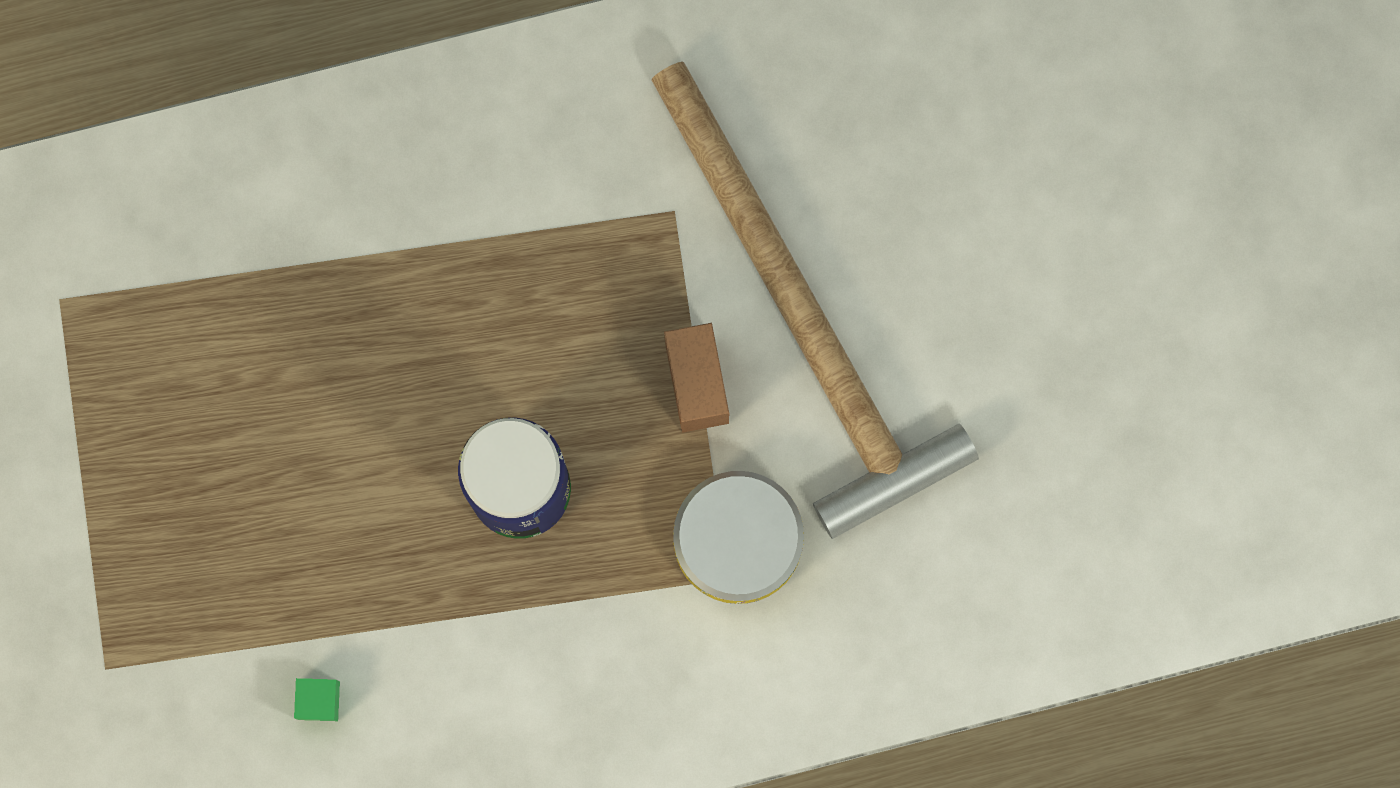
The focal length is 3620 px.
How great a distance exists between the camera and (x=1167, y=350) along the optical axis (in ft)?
7.884

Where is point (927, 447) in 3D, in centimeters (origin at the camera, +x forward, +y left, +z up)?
(237.1, -14.9, -3.5)

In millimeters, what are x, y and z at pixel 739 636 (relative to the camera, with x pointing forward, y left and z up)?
(2379, -26, -159)

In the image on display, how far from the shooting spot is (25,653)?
7.803ft

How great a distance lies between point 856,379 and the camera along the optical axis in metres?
2.379

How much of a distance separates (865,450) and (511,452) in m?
0.252

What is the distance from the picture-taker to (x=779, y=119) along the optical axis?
2424 mm

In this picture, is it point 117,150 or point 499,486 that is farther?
point 117,150

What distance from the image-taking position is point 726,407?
233.9 cm

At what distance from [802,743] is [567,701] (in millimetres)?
156

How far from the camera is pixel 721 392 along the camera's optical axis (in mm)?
2340

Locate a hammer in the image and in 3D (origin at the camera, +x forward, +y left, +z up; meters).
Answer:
(811,328), at (2.380, -0.073, 0.043)

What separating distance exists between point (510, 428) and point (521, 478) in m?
0.032

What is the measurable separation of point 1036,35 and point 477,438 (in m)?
0.483

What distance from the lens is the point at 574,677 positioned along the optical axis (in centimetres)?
237.6

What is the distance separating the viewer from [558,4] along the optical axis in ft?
10.927

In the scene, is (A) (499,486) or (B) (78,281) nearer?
(A) (499,486)

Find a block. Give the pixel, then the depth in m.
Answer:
(316, 699), 2.348 m
